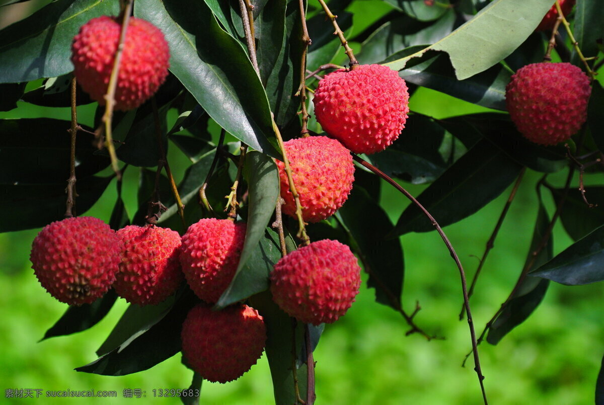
the lychee fruit at x=132, y=65 width across - 3.3 cm
the green leaf at x=256, y=231 camera depth - 33.5 cm
the lychee fruit at x=132, y=65 range from camera - 29.1 cm
distance between the lychee fruit at x=132, y=65 and the green leaf at x=256, y=231 - 8.2 cm
